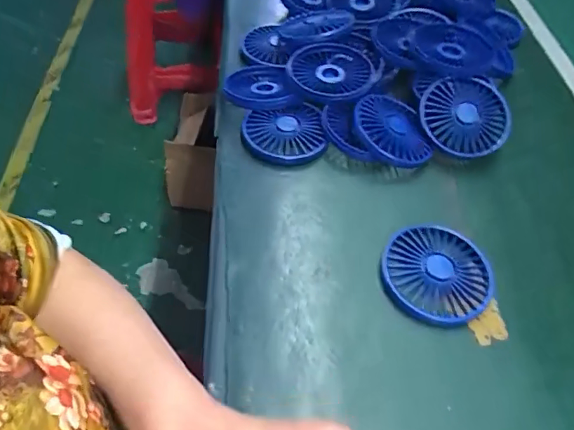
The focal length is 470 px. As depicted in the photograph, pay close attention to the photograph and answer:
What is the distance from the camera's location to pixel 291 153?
45.0 centimetres

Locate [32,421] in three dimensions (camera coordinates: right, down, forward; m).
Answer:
(-0.110, 0.089, 0.202)

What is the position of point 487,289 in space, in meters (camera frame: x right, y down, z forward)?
(0.160, 0.059, 0.379)

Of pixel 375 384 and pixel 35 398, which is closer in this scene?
pixel 35 398

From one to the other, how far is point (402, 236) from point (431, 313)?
69mm

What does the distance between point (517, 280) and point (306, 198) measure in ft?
0.622

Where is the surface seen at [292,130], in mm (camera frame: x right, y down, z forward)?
(5, -85, 465)

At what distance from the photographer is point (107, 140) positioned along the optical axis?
4.614 feet

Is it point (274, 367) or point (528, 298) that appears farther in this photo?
point (528, 298)

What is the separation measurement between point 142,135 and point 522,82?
1.098 m

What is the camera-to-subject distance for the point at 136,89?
4.621 feet

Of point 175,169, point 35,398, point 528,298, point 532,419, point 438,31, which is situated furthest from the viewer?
point 175,169

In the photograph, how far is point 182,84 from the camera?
53.51 inches

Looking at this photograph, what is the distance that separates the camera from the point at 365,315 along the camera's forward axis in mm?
360

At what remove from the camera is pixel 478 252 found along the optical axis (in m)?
0.400

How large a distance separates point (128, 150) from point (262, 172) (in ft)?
3.528

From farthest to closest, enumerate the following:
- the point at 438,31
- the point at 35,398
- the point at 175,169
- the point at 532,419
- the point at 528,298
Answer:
the point at 175,169
the point at 438,31
the point at 528,298
the point at 532,419
the point at 35,398

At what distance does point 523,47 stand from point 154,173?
108.0 centimetres

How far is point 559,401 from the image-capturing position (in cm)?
34.5

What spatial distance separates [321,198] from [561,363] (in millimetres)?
225

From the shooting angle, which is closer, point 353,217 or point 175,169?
point 353,217

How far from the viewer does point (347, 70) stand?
492mm

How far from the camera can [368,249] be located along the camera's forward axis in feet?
1.286
